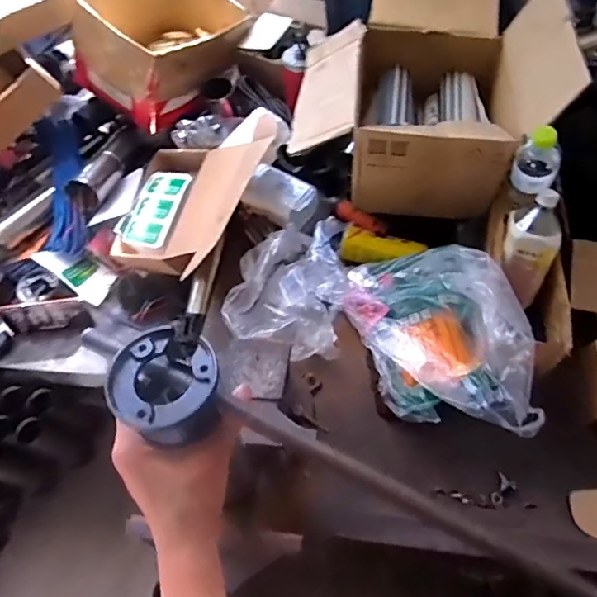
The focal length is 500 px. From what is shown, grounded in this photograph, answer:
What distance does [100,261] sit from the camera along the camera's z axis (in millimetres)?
1119

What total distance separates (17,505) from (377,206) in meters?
1.302

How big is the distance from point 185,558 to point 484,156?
678mm

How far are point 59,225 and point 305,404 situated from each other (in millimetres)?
701

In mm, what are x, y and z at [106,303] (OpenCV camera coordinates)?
(-397, 6, 1093)

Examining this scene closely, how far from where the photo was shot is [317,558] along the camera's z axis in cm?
147.4

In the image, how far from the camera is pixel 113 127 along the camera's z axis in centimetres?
125.7

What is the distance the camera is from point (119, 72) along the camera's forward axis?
3.421 ft

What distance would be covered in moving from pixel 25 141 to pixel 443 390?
1.176m

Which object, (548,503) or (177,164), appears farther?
(177,164)

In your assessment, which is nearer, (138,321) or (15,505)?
(138,321)

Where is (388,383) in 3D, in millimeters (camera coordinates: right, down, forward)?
(149, 137, 809)

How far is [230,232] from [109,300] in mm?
311

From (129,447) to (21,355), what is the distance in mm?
826

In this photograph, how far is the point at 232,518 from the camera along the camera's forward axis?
0.647m

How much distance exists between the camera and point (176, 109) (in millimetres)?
1101

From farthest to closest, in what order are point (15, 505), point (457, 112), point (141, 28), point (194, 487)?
point (15, 505) > point (141, 28) > point (457, 112) > point (194, 487)

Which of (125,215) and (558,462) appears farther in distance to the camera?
(125,215)

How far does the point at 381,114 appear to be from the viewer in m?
0.887

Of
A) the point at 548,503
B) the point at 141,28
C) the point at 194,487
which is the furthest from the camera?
the point at 141,28

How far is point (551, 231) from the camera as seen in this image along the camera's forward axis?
73.2 centimetres

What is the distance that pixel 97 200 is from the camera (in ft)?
3.572

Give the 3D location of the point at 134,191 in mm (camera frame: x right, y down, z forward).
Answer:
(-344, -231, 1080)
